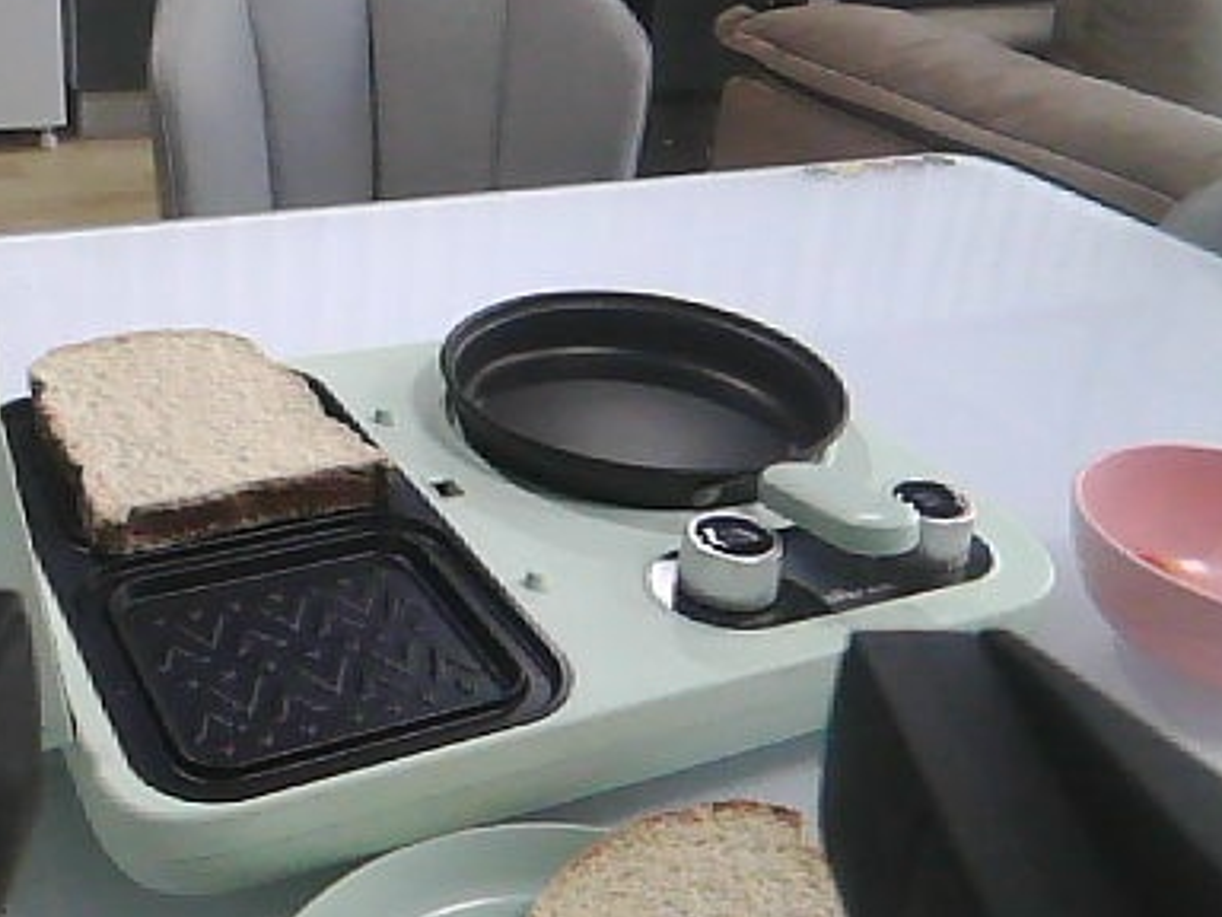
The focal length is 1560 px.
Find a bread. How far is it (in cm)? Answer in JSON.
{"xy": [189, 437], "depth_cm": 56.9}
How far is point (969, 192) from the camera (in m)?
1.142
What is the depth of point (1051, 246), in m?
1.045
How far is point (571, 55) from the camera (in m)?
1.481
